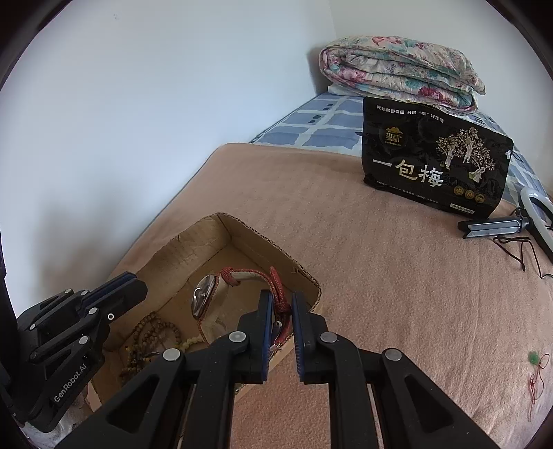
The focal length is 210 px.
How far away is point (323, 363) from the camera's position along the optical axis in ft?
0.23

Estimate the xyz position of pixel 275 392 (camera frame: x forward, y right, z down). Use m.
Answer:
(0.169, -0.002, 0.148)

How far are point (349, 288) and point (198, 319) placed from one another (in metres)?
0.17

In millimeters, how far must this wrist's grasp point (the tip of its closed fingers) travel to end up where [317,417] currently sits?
134

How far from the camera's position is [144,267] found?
0.716 feet

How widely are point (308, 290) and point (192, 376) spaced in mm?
136

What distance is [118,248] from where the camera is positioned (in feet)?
1.09

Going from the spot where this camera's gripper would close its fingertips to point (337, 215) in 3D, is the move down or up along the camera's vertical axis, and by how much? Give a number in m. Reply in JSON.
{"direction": "up", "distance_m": 0.073}

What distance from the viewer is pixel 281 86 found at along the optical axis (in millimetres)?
608

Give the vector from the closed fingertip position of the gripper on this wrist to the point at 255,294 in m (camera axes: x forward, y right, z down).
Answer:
(0.007, -0.016, 0.000)

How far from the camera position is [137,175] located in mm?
329

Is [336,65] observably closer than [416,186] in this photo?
No

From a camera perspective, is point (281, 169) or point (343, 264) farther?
point (281, 169)

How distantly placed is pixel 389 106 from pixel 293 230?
0.22 meters

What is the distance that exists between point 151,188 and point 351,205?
1.232 feet

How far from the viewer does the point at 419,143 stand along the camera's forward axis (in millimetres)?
224

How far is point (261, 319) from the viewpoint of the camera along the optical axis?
3.68 inches

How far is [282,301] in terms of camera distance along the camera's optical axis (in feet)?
0.38

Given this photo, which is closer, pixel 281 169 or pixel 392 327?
pixel 392 327

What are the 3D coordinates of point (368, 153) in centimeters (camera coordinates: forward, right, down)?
(28.0, 13.6, -13.0)

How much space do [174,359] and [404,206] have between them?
13.32 inches

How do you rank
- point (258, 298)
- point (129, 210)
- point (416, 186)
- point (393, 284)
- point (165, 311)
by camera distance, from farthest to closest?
point (129, 210) → point (416, 186) → point (165, 311) → point (393, 284) → point (258, 298)

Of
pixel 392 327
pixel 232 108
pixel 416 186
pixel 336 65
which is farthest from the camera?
pixel 336 65

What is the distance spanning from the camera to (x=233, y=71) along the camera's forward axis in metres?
0.42

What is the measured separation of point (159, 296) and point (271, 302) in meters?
0.20

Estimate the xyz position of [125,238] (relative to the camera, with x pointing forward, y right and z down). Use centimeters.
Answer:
(34.3, -30.1, -0.4)

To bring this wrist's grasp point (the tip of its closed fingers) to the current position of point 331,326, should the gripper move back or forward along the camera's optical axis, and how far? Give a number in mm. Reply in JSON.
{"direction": "forward", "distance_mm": 73}
